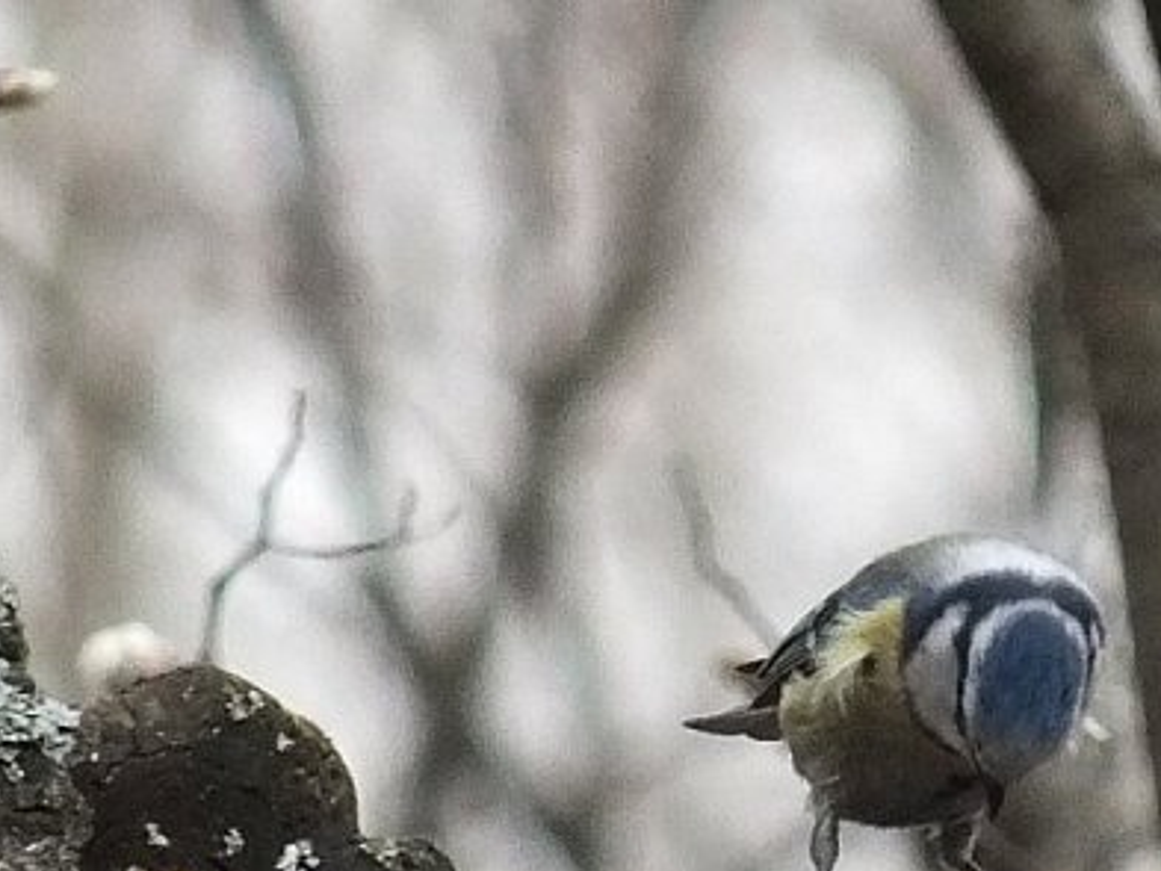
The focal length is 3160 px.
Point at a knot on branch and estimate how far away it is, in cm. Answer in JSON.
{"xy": [264, 863], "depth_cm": 40.1}
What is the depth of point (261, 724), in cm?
40.6
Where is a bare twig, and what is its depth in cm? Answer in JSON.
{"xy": [290, 550], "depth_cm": 53.2}
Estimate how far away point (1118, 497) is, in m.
0.513
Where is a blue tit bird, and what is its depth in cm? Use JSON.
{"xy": [929, 701], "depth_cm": 44.3}
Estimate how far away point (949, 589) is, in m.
0.446
